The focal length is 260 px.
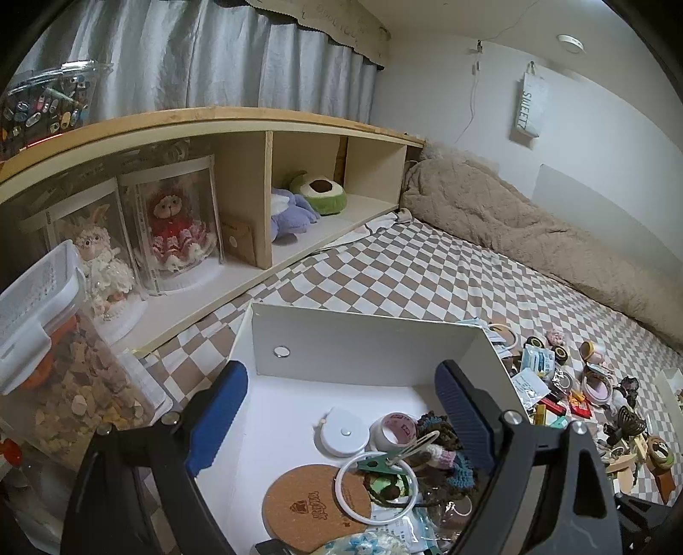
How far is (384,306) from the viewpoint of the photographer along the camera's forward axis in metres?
0.49

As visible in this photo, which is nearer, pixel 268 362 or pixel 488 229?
pixel 268 362

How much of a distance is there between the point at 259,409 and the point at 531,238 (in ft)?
3.34

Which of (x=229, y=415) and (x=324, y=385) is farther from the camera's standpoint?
(x=324, y=385)

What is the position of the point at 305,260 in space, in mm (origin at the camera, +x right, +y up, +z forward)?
(-71, 70, 554)

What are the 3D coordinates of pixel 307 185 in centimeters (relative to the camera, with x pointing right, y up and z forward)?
(-8.9, 30.7, 70.5)

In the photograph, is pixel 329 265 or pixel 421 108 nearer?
pixel 329 265

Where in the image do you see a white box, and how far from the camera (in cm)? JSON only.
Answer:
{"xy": [371, 346], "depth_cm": 28.5}

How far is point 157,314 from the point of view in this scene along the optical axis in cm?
33.6

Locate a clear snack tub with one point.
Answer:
(64, 384)

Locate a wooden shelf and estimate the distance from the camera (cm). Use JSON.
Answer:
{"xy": [265, 200], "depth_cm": 39.7}

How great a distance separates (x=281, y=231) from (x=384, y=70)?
1.15 m

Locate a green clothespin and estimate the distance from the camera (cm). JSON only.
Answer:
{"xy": [384, 459], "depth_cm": 22.0}

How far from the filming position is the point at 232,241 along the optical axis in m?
0.47

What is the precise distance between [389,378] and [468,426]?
0.25 m

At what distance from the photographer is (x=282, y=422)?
0.865ft

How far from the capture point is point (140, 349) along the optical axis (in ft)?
0.92

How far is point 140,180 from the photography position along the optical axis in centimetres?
27.1

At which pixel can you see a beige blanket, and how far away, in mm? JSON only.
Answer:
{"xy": [533, 238], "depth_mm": 775}

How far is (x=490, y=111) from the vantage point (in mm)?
836

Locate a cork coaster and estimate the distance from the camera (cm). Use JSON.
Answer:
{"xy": [311, 508], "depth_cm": 17.7}

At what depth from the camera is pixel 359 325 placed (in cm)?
26.7

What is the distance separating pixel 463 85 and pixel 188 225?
128.1cm
